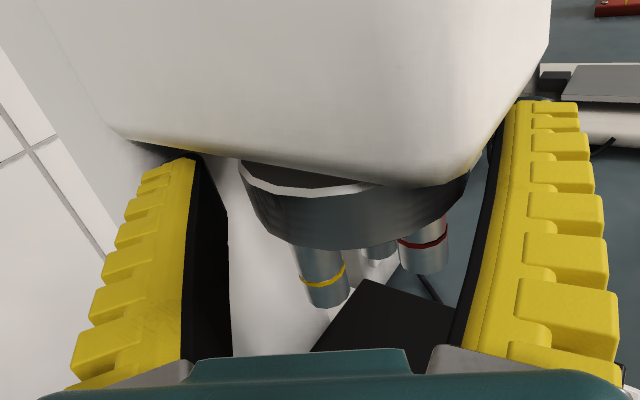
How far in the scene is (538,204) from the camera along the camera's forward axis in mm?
82

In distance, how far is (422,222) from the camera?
0.356 ft

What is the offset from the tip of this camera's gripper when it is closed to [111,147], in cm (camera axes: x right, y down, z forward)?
(-8.2, -0.8, 0.9)

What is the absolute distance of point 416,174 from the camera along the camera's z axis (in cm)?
7.8

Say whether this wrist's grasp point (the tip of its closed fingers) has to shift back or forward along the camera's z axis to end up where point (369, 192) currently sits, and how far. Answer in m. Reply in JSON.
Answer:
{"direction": "back", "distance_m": 0.041}

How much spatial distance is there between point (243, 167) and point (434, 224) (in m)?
0.057

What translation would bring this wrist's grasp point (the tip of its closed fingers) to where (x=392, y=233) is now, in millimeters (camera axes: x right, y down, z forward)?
(9, 19, -33)

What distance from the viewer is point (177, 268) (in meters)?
0.095

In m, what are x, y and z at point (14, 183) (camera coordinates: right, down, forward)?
(-0.234, -0.013, 0.328)

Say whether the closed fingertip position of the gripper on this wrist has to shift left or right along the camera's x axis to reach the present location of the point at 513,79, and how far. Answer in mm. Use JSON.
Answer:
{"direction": "right", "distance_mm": 29}

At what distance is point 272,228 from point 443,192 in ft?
0.154

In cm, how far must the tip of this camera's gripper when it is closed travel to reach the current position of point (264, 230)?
7.9

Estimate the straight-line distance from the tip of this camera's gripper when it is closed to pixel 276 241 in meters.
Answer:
0.086

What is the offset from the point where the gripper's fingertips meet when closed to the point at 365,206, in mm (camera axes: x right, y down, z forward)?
(2, 12, -39)

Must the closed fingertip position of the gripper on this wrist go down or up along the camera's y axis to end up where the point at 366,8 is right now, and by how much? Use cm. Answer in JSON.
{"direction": "up", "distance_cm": 1.8}

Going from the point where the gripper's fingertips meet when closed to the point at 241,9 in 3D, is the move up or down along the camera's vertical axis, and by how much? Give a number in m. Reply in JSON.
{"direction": "up", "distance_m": 0.024}

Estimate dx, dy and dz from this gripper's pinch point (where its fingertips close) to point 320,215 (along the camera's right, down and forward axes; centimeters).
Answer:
(-0.9, 1.4, -3.6)

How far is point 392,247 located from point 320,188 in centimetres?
7.9

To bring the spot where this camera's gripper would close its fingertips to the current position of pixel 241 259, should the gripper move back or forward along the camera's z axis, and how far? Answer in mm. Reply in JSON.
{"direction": "forward", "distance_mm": 57}

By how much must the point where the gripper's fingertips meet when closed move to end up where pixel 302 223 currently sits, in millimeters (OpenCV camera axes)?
(-13, 16, -31)
